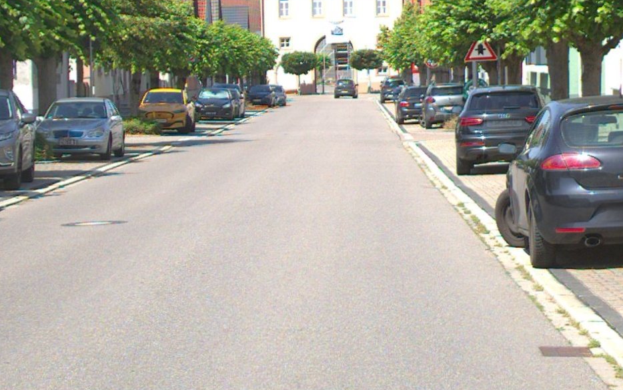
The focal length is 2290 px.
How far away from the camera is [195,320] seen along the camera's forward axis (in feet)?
50.2

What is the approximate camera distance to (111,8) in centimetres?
5611

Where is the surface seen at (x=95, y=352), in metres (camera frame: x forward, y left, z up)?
(13.44, 1.27, -0.92)

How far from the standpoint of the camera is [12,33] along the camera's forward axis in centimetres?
4154

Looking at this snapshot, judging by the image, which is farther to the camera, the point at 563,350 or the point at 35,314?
the point at 35,314

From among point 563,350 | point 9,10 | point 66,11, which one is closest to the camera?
point 563,350

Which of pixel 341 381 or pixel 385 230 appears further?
pixel 385 230

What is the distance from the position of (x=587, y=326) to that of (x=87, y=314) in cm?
345

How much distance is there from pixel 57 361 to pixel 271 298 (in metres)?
4.04

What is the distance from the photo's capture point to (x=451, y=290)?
1784 centimetres

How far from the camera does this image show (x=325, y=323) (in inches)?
597

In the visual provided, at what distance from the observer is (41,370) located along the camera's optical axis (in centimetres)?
1272

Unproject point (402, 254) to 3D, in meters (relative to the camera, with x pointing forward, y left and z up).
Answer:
(21.51, -0.86, -0.55)

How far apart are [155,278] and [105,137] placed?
33.0 meters

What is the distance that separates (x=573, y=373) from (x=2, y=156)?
25.5 m

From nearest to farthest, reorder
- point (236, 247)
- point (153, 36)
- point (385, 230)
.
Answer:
point (236, 247)
point (385, 230)
point (153, 36)

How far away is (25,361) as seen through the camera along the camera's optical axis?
13.1 m

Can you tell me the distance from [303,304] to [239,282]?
189cm

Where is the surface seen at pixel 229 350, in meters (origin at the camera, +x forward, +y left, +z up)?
(13.52, 0.48, -0.91)

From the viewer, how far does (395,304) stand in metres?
16.5

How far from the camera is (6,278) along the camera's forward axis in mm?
19532

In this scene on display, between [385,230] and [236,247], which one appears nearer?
[236,247]

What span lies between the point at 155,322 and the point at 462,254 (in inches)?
270
